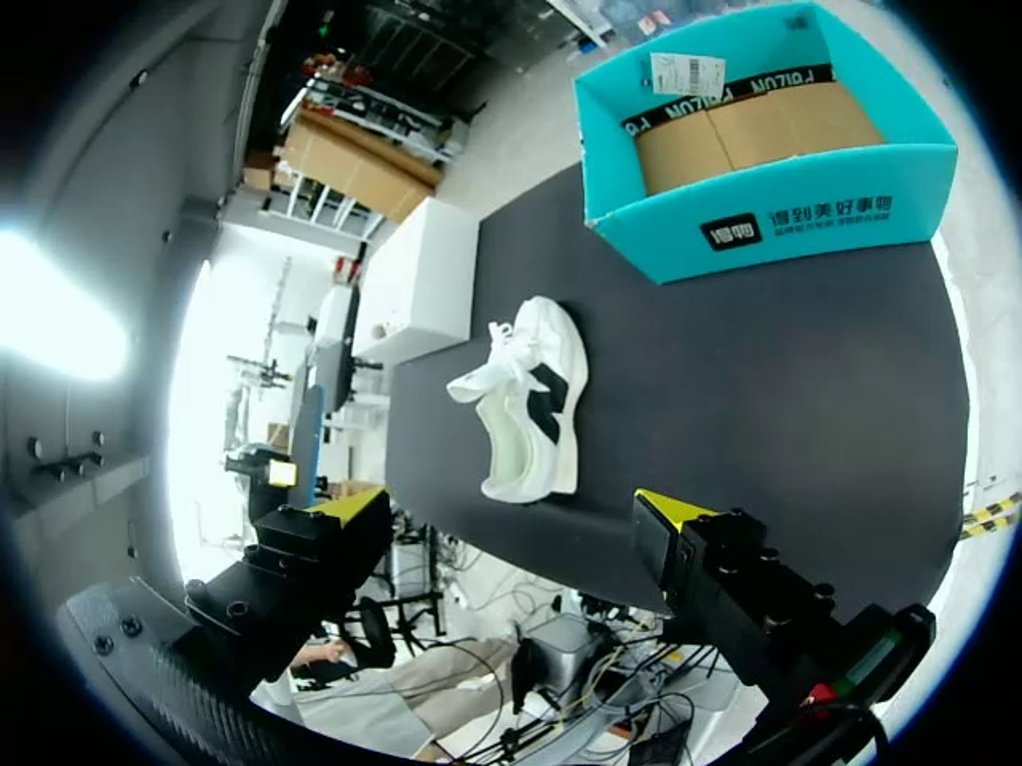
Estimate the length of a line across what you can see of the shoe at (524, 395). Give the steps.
Real size ≈ 24.4 cm
Opposite edges: (500, 324), (558, 491)
Size in pixels = √((558 - 500)² + (491 - 324)²) = 177 px
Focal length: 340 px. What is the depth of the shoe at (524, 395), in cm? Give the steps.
Depth = focal length × real size / size in pixels = 340 × 24.4 / 177 = 46.9 cm
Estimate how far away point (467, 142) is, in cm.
281.1
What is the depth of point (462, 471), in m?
0.638
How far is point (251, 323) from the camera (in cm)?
366.5
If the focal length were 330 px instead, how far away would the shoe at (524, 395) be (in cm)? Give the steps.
Depth = focal length × real size / size in pixels = 330 × 24.4 / 177 = 45.5 cm
